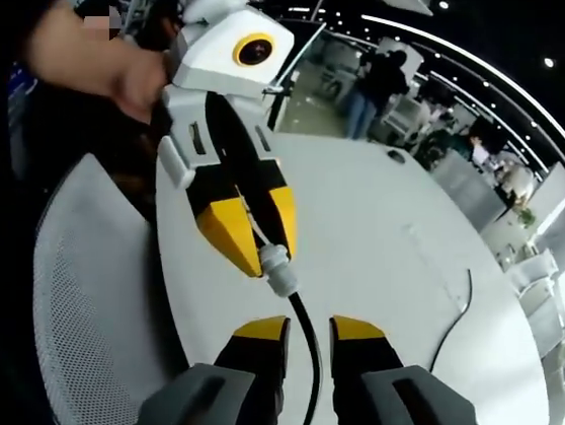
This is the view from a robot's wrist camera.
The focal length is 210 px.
Question: From where the camera sits, does point 326,163 lie nearer than point 200,47? Answer yes or no.
Answer: No

Question: Which is farther from the spot the photo was taken from, point 143,100 or point 290,394?
Answer: Point 290,394

Question: Could you estimate how far point 429,58 is from the camera? Give it in millimetres.
Answer: Approx. 3366 mm

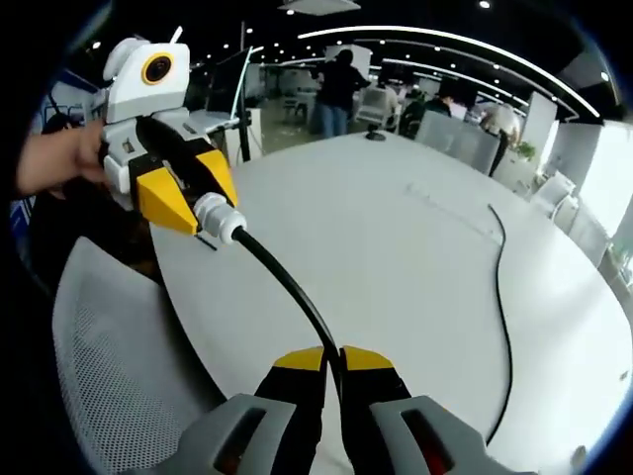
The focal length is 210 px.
Question: From where the camera sits, does point 381,238 lie nearer than point 331,115? Answer yes or no.
Answer: Yes

Question: Which is farther from the spot the photo was taken from, point 423,317 or point 316,211?
Answer: Point 316,211

Question: Could you estimate how far point 301,254 is from the camera? Give it in millimetres.
Answer: Approx. 337 mm

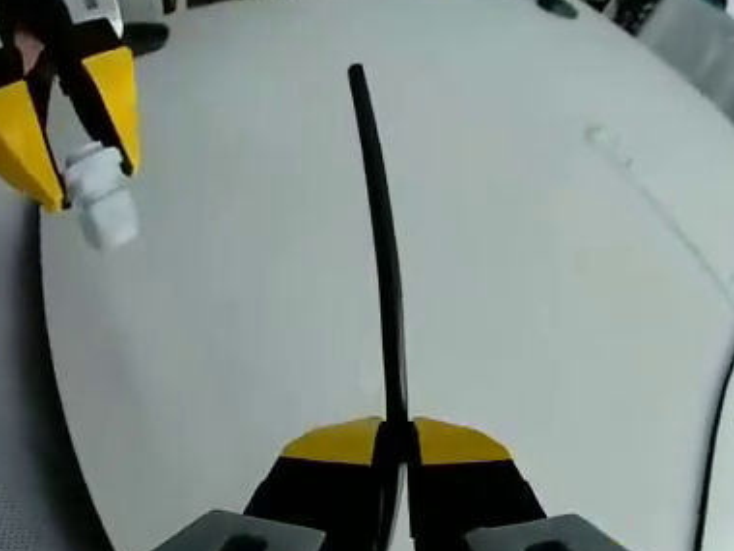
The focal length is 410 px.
Question: From where the camera sits, does point 451,186 lie nearer than point 675,165? Answer yes or no.
Answer: Yes

Question: Which is farther from the spot the photo was taken from, point 304,115 or point 172,321?
Answer: Point 304,115

Question: Could you estimate how far point 184,203 is from the camera? Give it in millimetres.
Answer: Approx. 292 mm

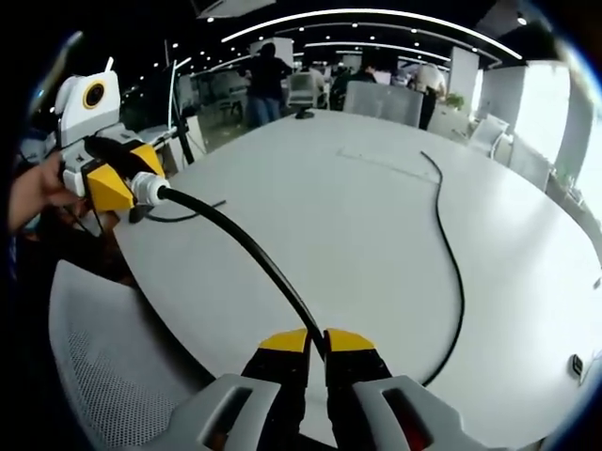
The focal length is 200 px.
Question: From where the camera sits, does point 190,192 lie nearer than point 361,225? Answer yes or no.
Answer: No

Question: Which is farther from the spot the photo was taken from, point 183,94 or point 443,322?
Answer: Point 183,94

Question: Could you estimate how far point 325,296 is from the camera? Give it in millimetres.
Answer: Approx. 248 mm

